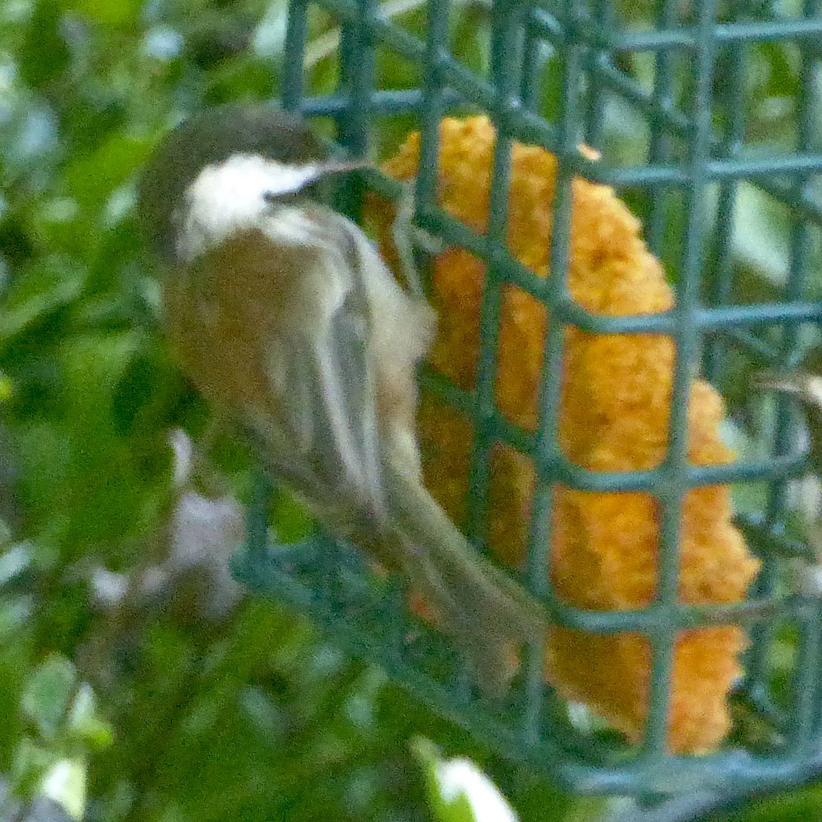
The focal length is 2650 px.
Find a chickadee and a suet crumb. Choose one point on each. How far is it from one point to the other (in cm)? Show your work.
Chickadee: pixel (316, 357), depth ≈ 45.1 cm
Suet crumb: pixel (586, 437), depth ≈ 42.8 cm
Gap in the image plane ≈ 4.6 cm
Depth gap = 45.1 − 42.8 = 2.3 cm
Straight-line distance = √(gap in the image plane² + depth gap²) = √(4.6² + 2.3²) = 5.1 cm
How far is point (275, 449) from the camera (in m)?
0.459
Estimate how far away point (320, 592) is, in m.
0.493
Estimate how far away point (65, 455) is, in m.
0.489
